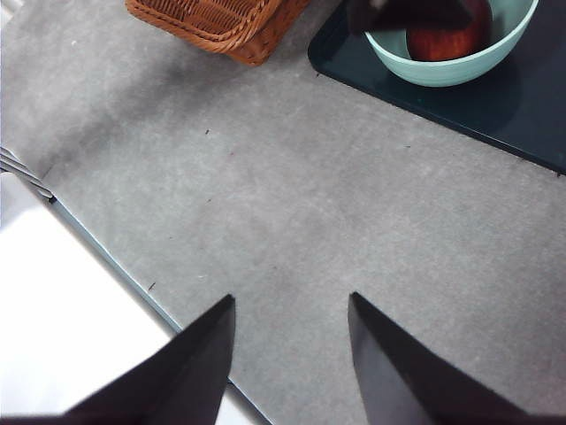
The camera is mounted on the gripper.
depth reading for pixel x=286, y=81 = 15.2 in
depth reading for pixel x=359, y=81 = 13.8 in
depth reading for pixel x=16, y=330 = 15.3 in
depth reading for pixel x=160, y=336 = 13.1 in
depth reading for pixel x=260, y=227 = 13.2 in
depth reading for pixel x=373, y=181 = 12.4 in
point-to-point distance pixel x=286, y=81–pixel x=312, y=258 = 7.1 in
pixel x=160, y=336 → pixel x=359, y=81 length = 10.9 in
